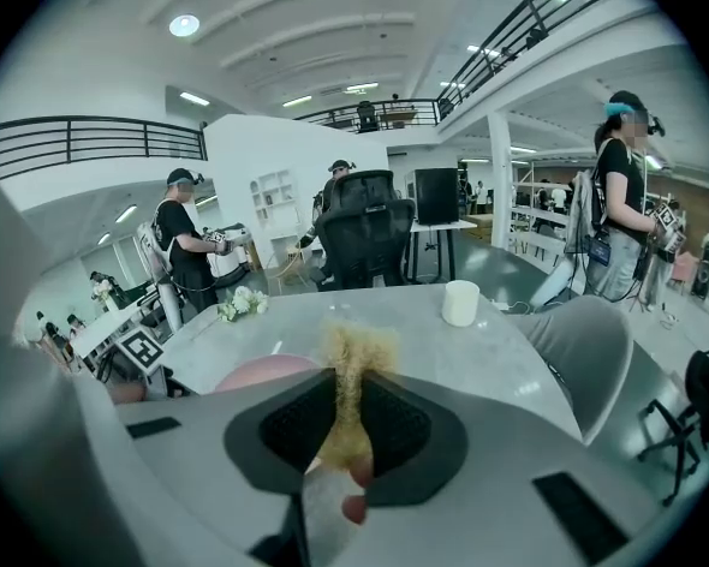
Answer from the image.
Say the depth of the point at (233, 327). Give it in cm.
Estimated at 56.0 cm.
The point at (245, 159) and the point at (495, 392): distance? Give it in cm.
435.3 cm
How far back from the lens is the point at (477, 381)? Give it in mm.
Roughly 285 mm.
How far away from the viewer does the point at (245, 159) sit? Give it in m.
The depth is 2.777 m.
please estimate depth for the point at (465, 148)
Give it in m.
Approximately 3.815 m.
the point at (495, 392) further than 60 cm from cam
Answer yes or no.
no
